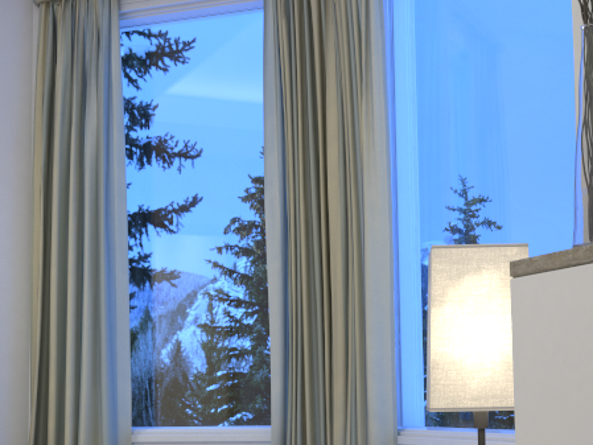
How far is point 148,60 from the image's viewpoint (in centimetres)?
428

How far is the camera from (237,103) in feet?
13.5

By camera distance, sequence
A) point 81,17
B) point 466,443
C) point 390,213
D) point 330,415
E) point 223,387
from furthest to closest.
point 81,17 > point 223,387 > point 330,415 > point 390,213 > point 466,443

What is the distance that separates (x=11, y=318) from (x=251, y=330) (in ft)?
2.94

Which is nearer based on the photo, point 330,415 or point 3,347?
point 330,415

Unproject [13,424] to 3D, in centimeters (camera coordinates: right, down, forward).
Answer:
(-100, 72, 417)

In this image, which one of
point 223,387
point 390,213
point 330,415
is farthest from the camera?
point 223,387

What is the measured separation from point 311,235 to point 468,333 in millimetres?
1667

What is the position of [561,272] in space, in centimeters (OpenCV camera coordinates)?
(40, 8, 176)

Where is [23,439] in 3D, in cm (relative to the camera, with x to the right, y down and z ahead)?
(-97, 77, 417)

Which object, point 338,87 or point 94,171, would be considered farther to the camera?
point 94,171

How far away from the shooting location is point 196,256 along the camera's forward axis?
4100mm

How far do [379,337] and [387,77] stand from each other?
0.85 metres

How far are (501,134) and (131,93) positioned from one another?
169 cm

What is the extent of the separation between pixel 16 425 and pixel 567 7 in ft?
8.11

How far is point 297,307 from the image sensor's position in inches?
150

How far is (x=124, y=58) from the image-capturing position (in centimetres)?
432

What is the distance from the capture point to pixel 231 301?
4.02m

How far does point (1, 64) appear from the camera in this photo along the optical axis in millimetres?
4342

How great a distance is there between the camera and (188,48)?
13.9ft

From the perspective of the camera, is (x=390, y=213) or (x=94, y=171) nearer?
(x=390, y=213)

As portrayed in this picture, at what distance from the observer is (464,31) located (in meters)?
3.28

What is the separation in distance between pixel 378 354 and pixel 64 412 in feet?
4.16
